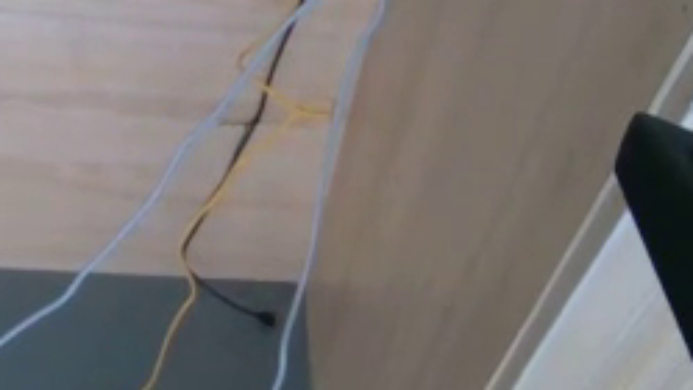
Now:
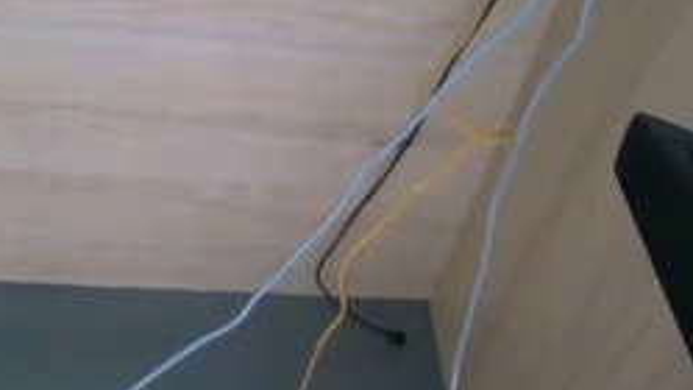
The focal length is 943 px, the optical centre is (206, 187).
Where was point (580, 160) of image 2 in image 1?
[396, 135]
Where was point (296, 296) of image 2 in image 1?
[158, 277]
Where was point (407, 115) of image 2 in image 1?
[246, 92]
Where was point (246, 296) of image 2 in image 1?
[116, 277]
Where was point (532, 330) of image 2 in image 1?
[360, 307]
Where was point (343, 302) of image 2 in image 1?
[214, 284]
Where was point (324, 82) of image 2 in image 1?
[161, 59]
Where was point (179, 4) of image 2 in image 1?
out of view
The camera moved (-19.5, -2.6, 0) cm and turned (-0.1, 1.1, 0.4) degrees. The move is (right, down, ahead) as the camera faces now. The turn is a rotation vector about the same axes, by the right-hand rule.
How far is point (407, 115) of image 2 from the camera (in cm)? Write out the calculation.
Match in image 1: (246, 92)
Lens distortion: small
Corrected for the turn = (246, 92) rotated by (0.1, -1.1, -0.4) degrees = (227, 90)
Disparity in x = 227 − 407 = -180 px
Pixels from centre = 227 − 206 = 21 px
Depth = (focal length × move right − pixels from centre × move ahead) / disparity = (943 × (-19.5) − 21 × 0) / (-180) = (-18388.5 − 0) / (-180) = -18388.5 / (-180) = 102.2 cm
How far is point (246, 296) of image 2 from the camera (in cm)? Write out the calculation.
Match in image 1: (116, 277)
Lens distortion: small
Corrected for the turn = (116, 277) rotated by (0.1, -1.1, -0.4) degrees = (98, 276)
Disparity in x = 98 − 246 = -148 px
Pixels from centre = 98 − 206 = -108 px
Depth = (focal length × move right − pixels from centre × move ahead) / disparity = (943 × (-19.5) − (-108) × 0) / (-148) = (-18388.5 − 0) / (-148) = -18388.5 / (-148) = 124.2 cm
